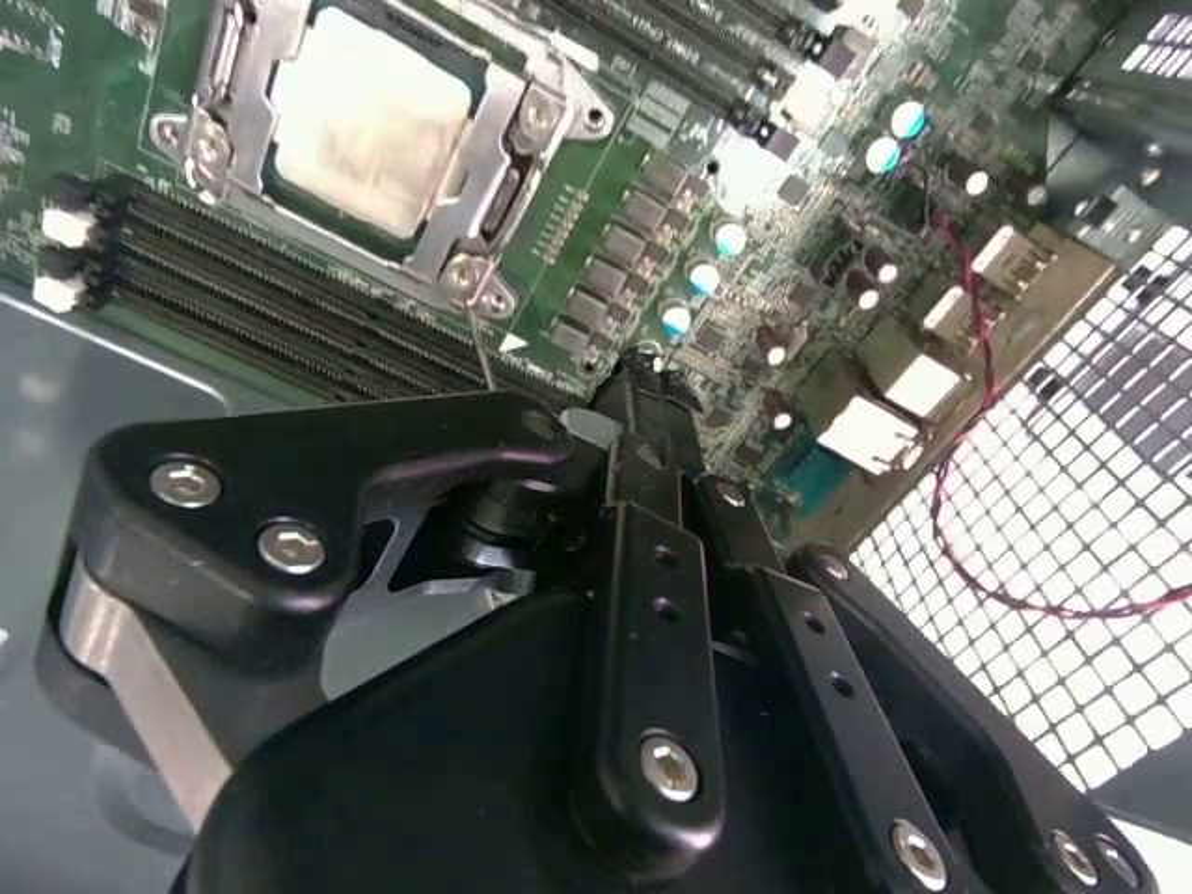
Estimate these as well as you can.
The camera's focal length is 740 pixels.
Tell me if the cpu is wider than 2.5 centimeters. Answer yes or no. yes
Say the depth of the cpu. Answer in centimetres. approximately 17.8 centimeters
